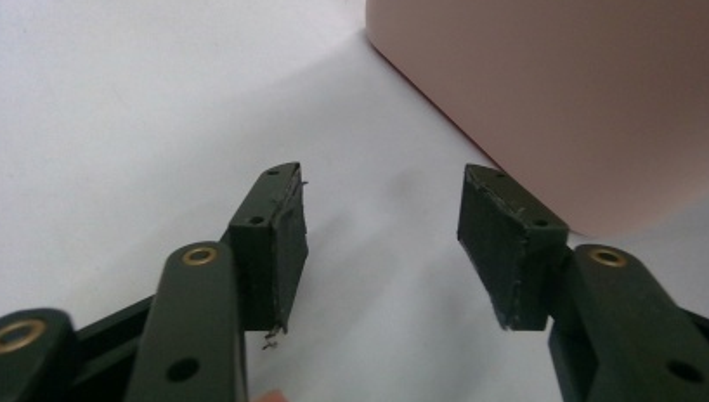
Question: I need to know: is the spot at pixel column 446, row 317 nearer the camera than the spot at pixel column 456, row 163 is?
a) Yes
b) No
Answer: a)

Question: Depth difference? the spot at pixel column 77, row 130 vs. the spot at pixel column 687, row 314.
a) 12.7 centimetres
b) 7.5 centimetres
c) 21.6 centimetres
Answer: b)

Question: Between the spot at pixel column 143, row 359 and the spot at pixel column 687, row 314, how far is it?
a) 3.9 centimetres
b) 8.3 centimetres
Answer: b)

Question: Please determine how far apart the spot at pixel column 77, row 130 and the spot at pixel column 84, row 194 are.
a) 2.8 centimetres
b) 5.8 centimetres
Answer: a)

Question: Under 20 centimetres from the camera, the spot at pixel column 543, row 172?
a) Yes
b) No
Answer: a)

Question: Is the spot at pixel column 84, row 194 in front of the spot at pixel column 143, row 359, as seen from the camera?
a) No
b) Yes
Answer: a)

